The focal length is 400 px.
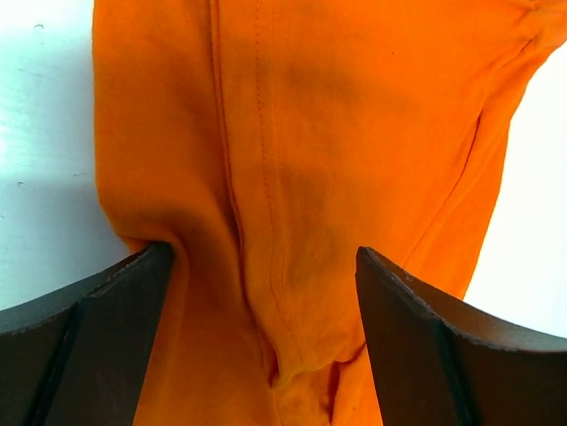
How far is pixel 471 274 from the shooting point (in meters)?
0.242

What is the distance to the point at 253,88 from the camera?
5.79 inches

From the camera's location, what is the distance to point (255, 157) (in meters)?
0.152

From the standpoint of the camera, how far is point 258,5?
0.141 m

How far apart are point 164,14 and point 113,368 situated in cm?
11.0

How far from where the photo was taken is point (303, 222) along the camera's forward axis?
16.9 cm

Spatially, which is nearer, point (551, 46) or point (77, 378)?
point (77, 378)

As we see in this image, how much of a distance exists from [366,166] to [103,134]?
0.110 meters

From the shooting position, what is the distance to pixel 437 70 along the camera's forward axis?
19.3 centimetres

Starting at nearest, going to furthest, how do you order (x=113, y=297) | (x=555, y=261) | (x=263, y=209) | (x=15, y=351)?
(x=15, y=351) < (x=113, y=297) < (x=263, y=209) < (x=555, y=261)

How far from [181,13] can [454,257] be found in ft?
0.634

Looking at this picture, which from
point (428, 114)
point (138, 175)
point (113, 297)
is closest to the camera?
point (113, 297)

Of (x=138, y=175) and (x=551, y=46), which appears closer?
(x=138, y=175)

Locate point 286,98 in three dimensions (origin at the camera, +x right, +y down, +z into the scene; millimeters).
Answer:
(1, -45, 155)

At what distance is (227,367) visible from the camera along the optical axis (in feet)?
0.550

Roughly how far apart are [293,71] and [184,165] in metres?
0.057

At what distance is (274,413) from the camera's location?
180 mm

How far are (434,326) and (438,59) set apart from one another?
0.158 meters

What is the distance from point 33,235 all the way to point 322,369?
5.36 inches

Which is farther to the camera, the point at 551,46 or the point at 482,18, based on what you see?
the point at 551,46

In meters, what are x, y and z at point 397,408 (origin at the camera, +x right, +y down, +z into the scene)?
(0.028, 0.048, 0.098)

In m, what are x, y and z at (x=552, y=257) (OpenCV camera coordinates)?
(0.201, 0.033, 0.297)

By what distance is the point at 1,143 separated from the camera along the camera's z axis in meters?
0.117
